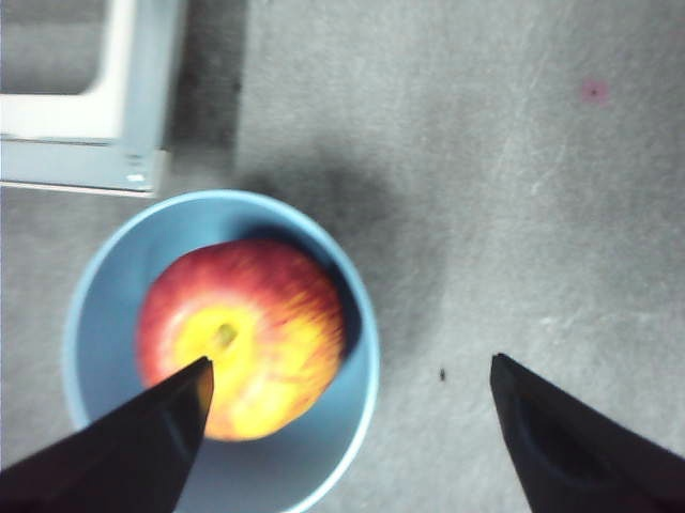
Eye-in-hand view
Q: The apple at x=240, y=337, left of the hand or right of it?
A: Left.
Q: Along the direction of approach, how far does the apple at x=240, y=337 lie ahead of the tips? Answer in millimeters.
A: 35 millimeters.
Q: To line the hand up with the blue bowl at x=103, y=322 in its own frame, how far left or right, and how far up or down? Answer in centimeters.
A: 9.9 centimeters to the left and 2.2 centimeters down.
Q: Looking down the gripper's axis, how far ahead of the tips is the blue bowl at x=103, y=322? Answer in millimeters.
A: 65 millimeters.
